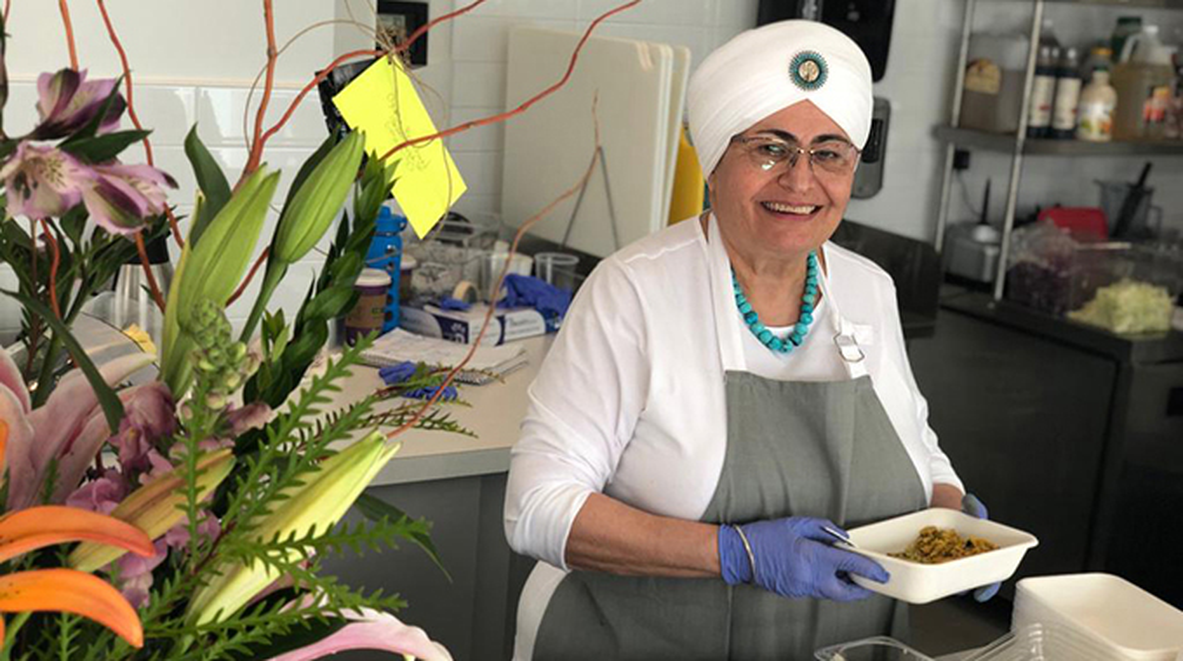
The eyeglasses located at (790, 152): how long?
a: 14 centimeters
b: 7 centimeters
c: 3 centimeters
a
The cardboard box located at (472, 324): how long?
a: 12 centimeters
b: 23 centimeters
b
The yellow paper tag located at (395, 127): how long?
a: 20 centimeters
b: 12 centimeters
b
